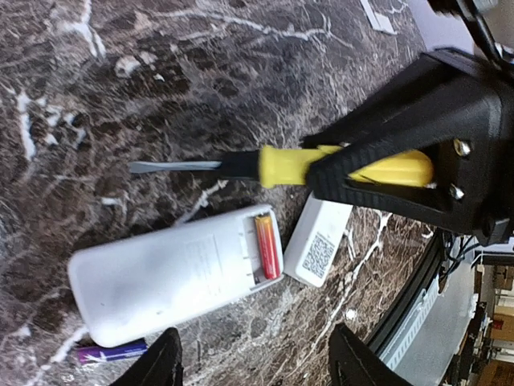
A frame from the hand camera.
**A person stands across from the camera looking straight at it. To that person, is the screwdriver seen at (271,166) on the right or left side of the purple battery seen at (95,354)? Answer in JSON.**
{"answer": "left"}

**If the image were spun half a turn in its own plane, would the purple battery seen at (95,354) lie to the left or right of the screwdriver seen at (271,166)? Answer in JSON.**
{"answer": "right"}

